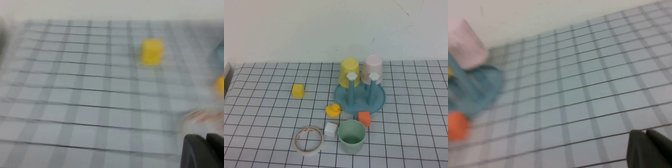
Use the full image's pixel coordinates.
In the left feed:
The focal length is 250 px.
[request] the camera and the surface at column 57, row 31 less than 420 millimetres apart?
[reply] nope
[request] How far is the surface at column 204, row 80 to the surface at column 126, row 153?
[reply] 230 millimetres
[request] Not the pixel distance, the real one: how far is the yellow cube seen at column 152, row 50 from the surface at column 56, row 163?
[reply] 276 millimetres
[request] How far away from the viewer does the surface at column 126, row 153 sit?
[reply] 326 millimetres
